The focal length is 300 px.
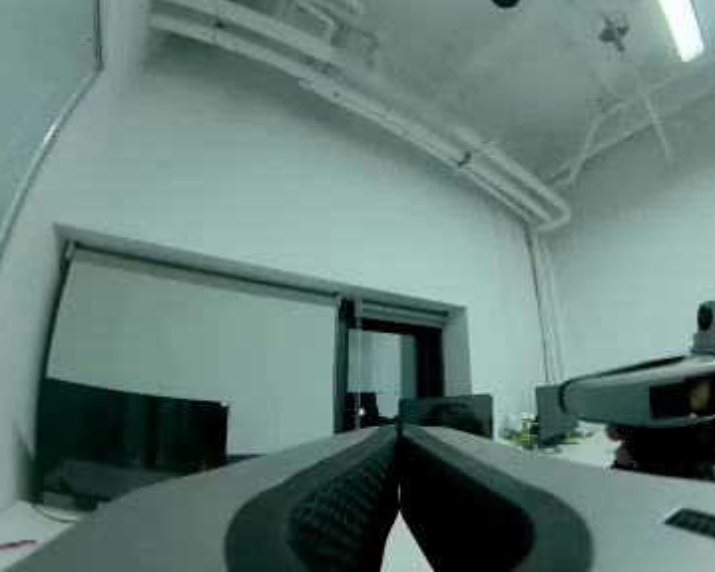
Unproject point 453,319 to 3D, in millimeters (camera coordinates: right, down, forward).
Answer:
(699, 252, 2126)

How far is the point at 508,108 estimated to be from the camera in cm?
223.1

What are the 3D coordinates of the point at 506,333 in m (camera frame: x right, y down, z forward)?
(1.185, 0.388, 2.204)

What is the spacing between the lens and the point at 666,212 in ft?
6.196

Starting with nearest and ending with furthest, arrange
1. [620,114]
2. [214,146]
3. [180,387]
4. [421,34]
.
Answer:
[180,387] → [214,146] → [421,34] → [620,114]

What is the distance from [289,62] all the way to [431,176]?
135.2cm

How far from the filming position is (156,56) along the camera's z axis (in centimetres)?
134.8

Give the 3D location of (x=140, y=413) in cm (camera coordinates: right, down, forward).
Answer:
(-71.9, 41.4, 85.2)

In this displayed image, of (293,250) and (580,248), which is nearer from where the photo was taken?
(293,250)

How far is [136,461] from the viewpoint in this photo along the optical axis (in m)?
0.807

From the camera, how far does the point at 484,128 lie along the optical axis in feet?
8.022

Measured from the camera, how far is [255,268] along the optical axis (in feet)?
4.646

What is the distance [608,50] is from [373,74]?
201.5cm

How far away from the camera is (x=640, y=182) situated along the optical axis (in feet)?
6.987

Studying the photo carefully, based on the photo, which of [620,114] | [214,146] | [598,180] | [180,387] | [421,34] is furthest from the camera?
[598,180]

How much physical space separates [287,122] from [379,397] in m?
1.805

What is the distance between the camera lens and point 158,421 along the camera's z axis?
869 millimetres

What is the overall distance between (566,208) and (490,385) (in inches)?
73.36

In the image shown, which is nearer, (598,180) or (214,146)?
(214,146)

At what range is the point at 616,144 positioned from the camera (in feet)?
7.811

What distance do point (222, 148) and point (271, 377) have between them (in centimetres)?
121.7

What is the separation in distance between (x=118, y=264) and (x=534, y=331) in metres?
3.013
